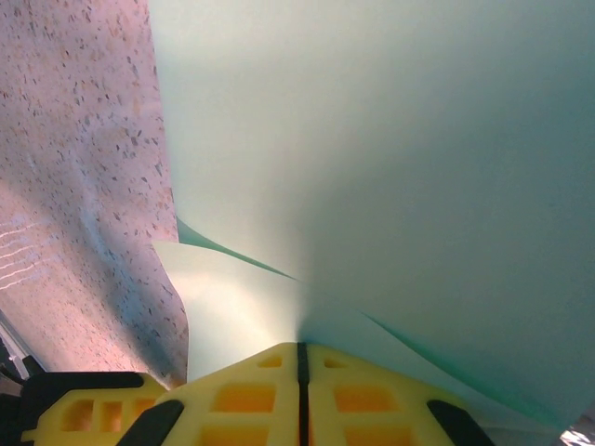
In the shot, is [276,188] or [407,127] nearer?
[407,127]

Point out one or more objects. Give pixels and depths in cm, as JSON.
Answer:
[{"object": "paper", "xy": [390, 158], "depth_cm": 5.9}]

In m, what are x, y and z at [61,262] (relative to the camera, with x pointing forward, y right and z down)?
(0.212, -0.140, 0.021)

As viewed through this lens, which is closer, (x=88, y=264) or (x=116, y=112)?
(x=116, y=112)

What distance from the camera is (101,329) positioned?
21.2 cm

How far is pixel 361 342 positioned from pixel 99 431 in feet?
0.365

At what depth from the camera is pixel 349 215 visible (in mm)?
68

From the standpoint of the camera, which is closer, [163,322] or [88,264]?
[163,322]

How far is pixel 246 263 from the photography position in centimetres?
9.3

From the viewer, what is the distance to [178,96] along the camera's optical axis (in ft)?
0.284

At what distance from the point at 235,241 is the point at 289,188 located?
0.084ft

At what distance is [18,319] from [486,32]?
0.549m

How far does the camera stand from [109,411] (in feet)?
0.450

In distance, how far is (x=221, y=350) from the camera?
0.120m

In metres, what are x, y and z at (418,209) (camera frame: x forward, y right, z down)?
(0.059, 0.019, -0.003)

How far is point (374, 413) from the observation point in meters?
0.059

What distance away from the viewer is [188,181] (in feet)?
0.319
